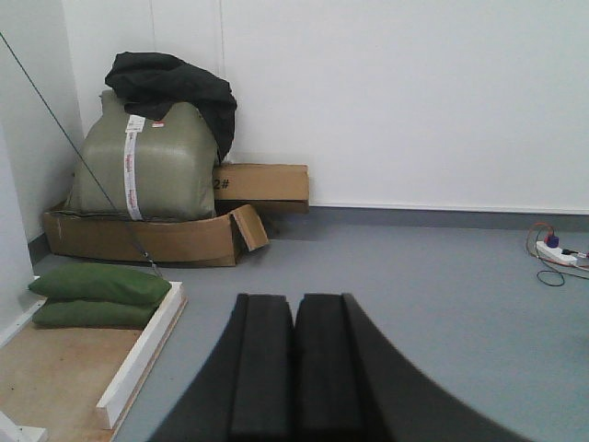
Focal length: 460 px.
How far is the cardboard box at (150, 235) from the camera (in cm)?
205.4
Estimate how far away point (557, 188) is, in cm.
233.5
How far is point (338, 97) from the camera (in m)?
2.270
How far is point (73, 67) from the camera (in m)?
2.320
